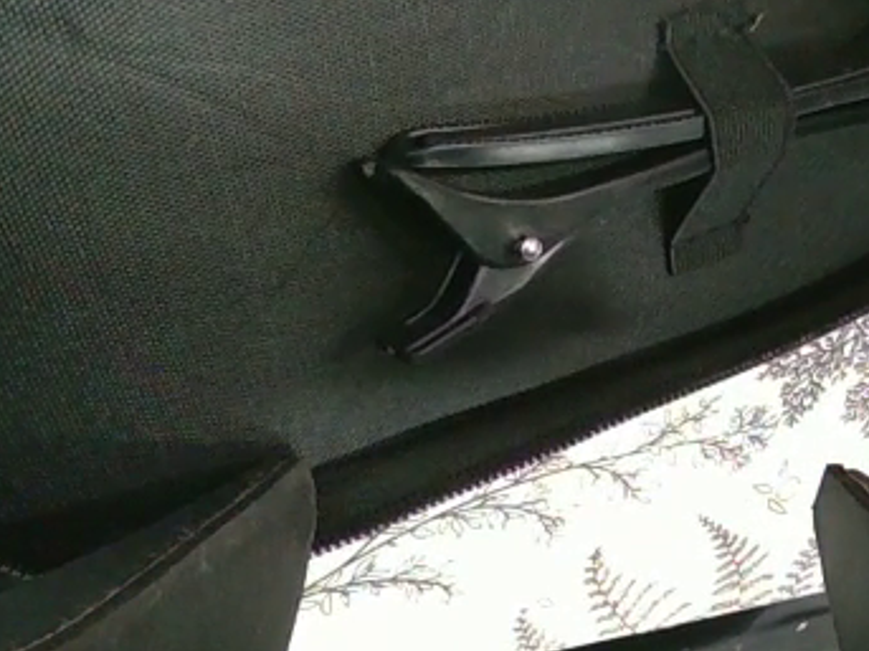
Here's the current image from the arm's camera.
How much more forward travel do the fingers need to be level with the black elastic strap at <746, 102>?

4.8 centimeters

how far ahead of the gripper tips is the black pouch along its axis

2.1 centimeters

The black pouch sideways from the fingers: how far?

4.3 centimeters to the left

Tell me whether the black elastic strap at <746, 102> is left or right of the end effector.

Right

